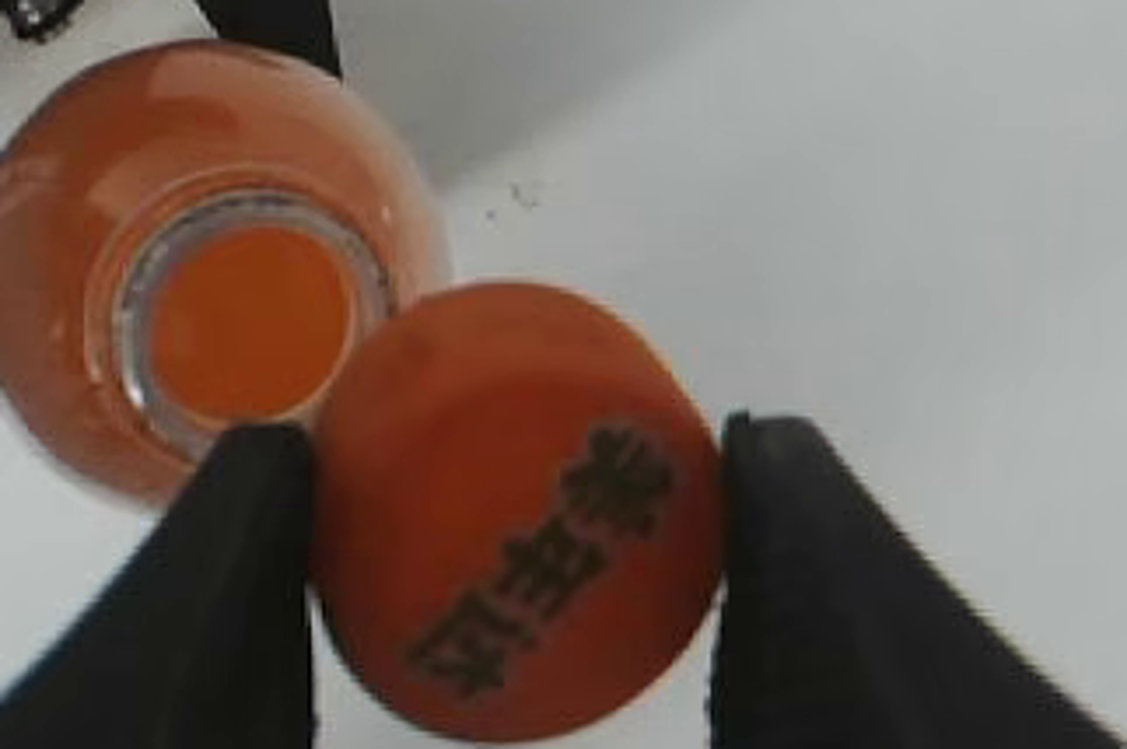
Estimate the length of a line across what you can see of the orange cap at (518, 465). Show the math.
Real span: about 3.1 cm
Edges: (518, 285), (518, 740)
Apparent span = 740 - 285 = 455 px
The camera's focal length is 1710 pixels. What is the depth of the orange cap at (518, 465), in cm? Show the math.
Distance from the camera = focal length * real span / apparent span = 1710 * 3.1 / 455 = 11.7 cm
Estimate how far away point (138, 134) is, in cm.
20.0
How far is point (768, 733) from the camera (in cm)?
10.0
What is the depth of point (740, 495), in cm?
10.7
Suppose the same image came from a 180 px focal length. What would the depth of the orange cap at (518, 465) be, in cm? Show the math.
Distance from the camera = focal length * real span / apparent span = 180 * 3.1 / 455 = 1.2 cm
